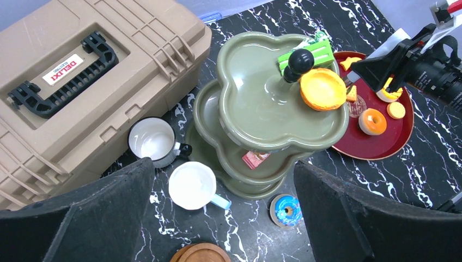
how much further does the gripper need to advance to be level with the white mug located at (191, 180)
120 mm
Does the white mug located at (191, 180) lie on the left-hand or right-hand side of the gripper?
left
